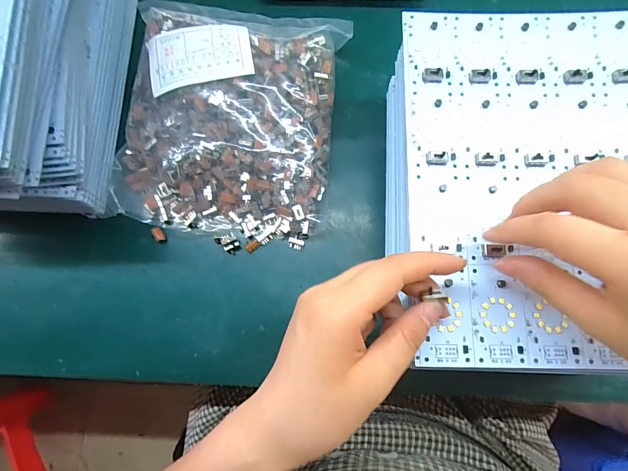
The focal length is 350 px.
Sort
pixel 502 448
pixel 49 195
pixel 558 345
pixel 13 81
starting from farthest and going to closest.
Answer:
1. pixel 502 448
2. pixel 49 195
3. pixel 13 81
4. pixel 558 345

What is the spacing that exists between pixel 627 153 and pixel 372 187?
17.6cm

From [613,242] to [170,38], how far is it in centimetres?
33.6

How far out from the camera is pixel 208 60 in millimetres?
293

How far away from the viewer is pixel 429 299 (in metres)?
0.18

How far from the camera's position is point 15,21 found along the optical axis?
22.8 centimetres

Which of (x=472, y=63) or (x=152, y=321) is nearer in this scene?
(x=472, y=63)

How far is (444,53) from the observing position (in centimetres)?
24.7

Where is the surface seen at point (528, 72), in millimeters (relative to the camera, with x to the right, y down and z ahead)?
(144, -109, 237)

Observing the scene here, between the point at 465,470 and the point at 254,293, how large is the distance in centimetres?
19.6

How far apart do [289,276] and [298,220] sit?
0.164 feet

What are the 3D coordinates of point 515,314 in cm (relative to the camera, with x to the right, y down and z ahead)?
(12.0, 4.7, 20.6)

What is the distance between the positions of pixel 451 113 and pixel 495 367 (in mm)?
163

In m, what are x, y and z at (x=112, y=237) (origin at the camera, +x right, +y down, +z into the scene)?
(-0.172, 0.002, 0.304)

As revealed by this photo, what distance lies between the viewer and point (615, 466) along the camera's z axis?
2.165 ft

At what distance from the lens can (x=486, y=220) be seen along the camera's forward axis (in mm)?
220

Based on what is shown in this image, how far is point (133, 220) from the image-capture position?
30.4 centimetres

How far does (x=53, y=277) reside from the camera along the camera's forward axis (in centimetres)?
30.7

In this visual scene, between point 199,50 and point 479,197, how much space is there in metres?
0.25

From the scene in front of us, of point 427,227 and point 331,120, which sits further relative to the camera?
point 331,120

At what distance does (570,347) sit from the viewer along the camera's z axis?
0.20 meters

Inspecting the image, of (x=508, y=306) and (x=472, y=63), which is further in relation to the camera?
(x=472, y=63)

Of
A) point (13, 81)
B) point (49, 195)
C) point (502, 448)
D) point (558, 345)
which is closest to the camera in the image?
point (558, 345)
